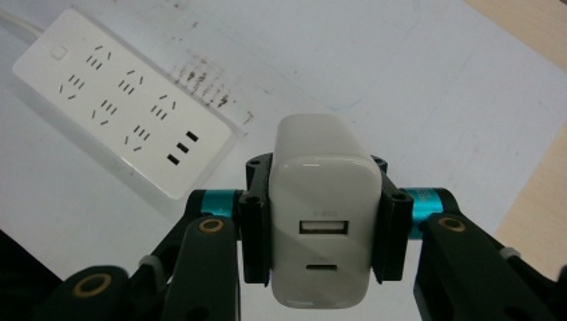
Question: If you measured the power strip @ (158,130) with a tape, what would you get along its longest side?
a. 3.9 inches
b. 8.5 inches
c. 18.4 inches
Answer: b

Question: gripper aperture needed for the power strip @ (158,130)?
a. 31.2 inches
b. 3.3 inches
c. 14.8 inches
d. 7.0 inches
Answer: b

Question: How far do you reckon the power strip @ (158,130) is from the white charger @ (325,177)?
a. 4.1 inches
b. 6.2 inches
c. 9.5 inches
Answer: c

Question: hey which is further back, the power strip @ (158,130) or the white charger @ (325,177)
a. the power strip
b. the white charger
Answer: a

